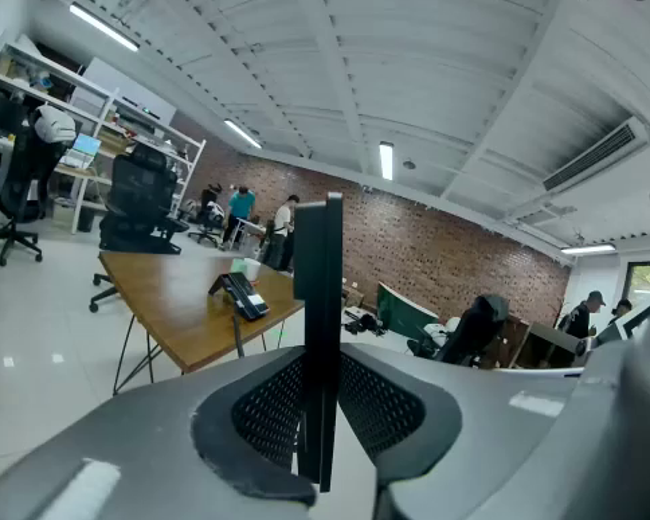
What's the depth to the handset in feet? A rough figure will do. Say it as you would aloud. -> Two feet
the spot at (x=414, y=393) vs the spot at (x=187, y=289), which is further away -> The spot at (x=187, y=289)
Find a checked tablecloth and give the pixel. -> Can't see any checked tablecloth
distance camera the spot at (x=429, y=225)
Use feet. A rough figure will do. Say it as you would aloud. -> Eleven feet
